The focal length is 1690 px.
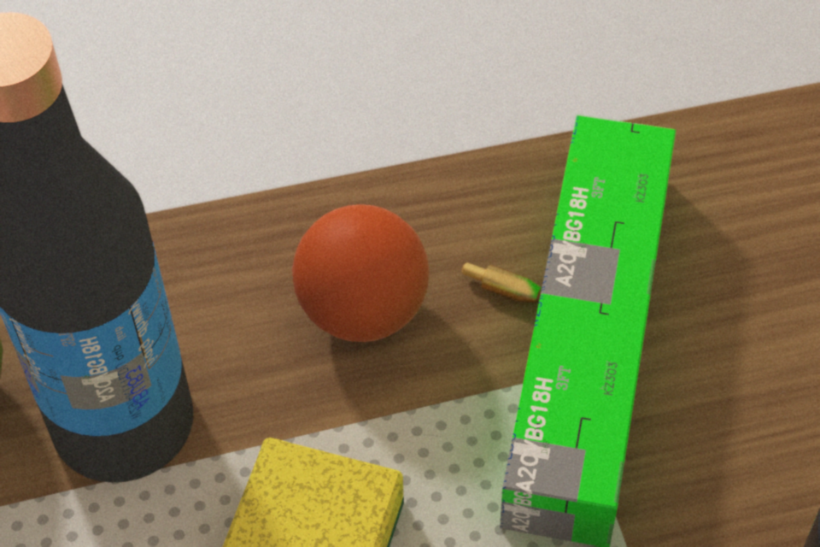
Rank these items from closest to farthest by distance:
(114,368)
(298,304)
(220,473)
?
(114,368)
(220,473)
(298,304)

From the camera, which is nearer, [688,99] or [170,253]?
[170,253]

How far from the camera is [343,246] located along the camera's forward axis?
68.8 cm

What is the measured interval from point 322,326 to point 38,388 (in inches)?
4.87

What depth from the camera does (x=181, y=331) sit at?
73.4 cm

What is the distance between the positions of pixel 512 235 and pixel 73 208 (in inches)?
9.98

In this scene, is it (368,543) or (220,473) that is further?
(220,473)

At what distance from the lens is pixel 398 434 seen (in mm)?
703

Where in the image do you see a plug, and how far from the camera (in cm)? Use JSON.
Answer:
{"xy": [504, 283], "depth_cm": 73.3}

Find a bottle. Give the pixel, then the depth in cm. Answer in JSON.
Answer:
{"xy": [81, 279], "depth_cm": 57.7}

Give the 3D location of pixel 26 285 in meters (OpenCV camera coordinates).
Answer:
(-0.131, 0.004, 0.577)

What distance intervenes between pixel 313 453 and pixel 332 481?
0.015 metres

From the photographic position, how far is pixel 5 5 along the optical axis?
1949 mm

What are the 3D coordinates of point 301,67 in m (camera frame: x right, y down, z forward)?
(-0.120, -0.230, 1.889)

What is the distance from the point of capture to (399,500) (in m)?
0.670

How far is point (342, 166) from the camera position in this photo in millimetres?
1810

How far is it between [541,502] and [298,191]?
0.668 ft

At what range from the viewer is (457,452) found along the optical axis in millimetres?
698

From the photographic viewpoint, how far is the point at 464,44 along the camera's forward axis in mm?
1904
